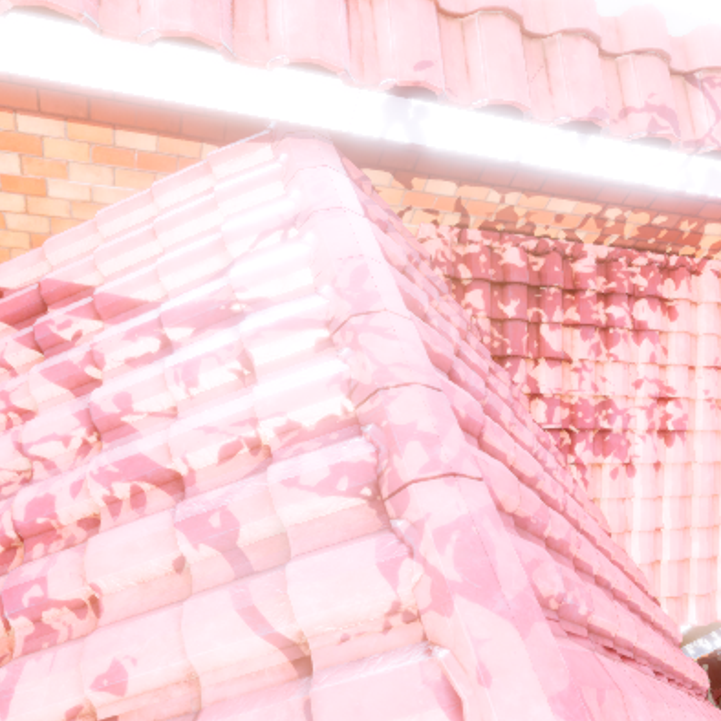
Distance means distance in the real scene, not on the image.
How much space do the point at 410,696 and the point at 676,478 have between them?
4.52 metres

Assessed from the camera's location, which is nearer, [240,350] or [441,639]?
[441,639]

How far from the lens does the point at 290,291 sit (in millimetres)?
2706

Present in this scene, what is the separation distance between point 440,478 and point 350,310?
0.84m

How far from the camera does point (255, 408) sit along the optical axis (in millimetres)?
2203

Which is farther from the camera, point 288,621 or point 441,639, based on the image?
point 288,621

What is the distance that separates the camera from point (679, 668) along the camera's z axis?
376 centimetres

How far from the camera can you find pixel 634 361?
16.9 ft

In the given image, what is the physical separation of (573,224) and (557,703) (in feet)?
13.3

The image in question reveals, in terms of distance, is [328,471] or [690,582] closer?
[328,471]

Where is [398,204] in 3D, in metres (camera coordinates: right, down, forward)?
(0.23, -1.04, 4.28)

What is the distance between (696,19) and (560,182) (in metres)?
1.07

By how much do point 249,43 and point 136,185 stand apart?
128cm

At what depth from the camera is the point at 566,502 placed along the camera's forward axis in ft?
11.0

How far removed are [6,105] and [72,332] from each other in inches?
49.7

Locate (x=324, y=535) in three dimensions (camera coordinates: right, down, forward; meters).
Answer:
(-0.12, 0.59, 1.89)

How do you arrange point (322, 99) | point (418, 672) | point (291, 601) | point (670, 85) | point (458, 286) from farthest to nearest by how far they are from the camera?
point (458, 286) → point (670, 85) → point (322, 99) → point (291, 601) → point (418, 672)

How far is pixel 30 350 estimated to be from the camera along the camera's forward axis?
303 cm

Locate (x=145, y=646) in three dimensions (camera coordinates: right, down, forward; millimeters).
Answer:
(-698, 928, 1727)

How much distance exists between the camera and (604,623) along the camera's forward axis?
96.2 inches

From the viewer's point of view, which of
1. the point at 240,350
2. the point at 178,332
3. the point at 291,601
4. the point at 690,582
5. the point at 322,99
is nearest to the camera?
the point at 291,601

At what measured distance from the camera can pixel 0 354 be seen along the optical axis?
120 inches

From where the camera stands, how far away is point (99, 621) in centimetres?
191
